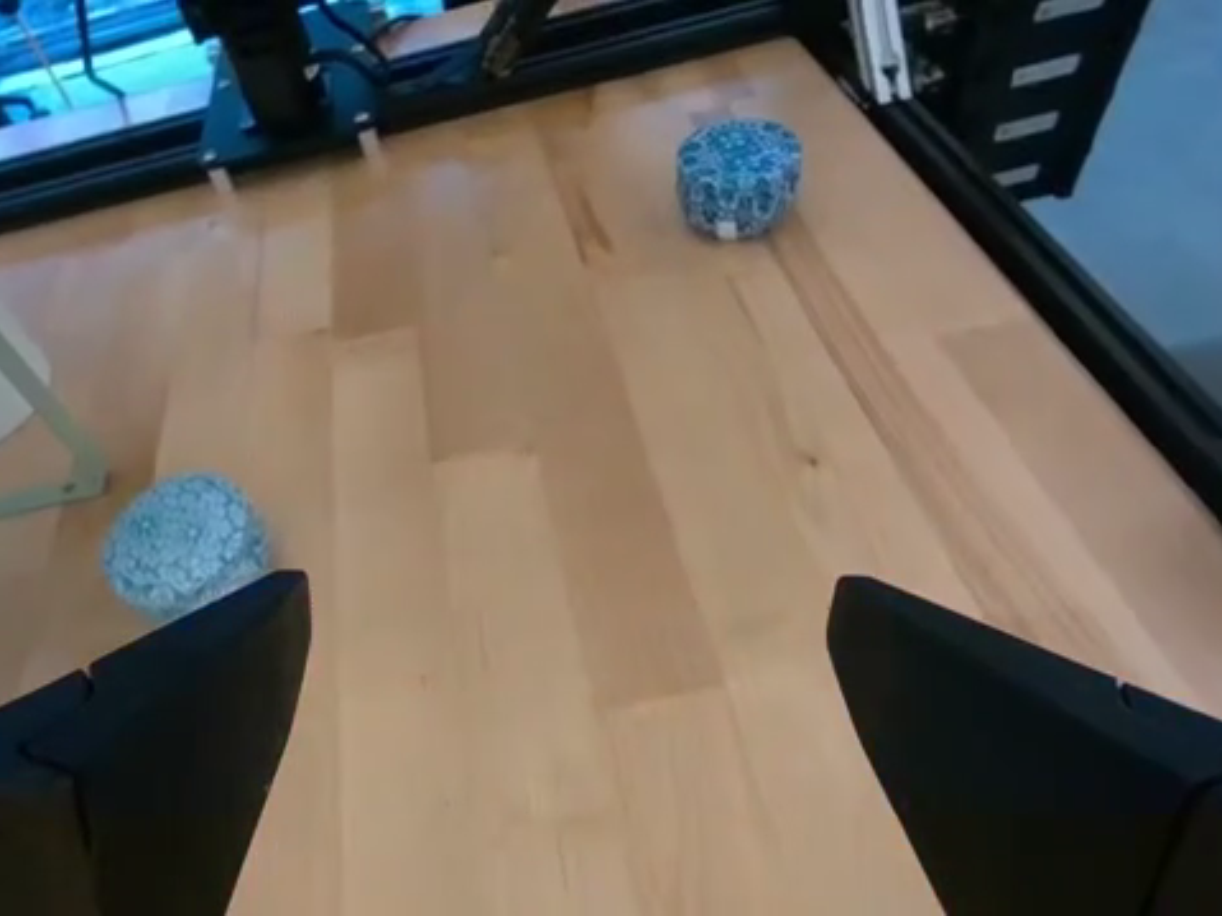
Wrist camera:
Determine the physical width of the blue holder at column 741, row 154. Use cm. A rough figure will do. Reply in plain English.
Width-wise, the blue holder at column 741, row 154 comes in at 6 cm.
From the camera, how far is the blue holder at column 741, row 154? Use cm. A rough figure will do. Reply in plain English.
The z-distance from the camera to the blue holder at column 741, row 154 is 42 cm.
